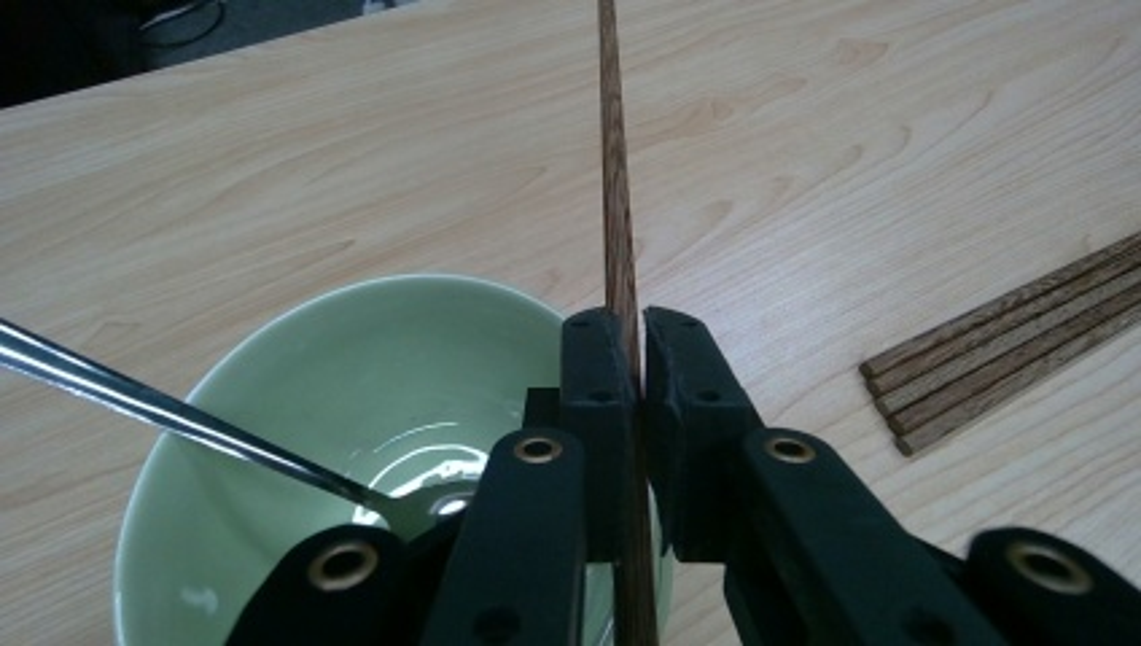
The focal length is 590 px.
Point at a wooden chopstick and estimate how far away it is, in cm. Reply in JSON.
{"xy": [940, 380], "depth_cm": 22.2}
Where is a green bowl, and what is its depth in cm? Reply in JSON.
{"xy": [383, 380], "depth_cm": 18.0}
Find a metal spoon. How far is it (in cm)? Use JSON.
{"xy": [41, 359], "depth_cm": 12.9}
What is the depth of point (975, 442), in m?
0.214
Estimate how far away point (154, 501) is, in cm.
13.4
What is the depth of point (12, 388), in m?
0.224
